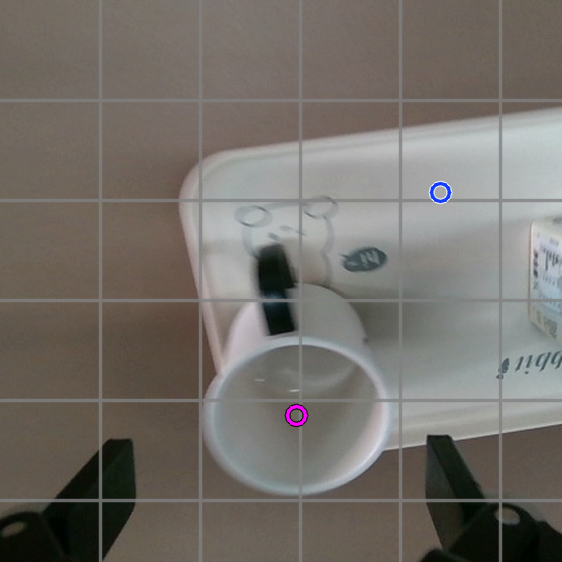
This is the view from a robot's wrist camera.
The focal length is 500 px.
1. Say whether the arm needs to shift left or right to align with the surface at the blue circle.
Right
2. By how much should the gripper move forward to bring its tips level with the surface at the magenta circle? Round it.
6 inches
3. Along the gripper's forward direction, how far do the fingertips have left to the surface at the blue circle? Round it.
6 inches
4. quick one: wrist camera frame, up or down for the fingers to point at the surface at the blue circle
Up
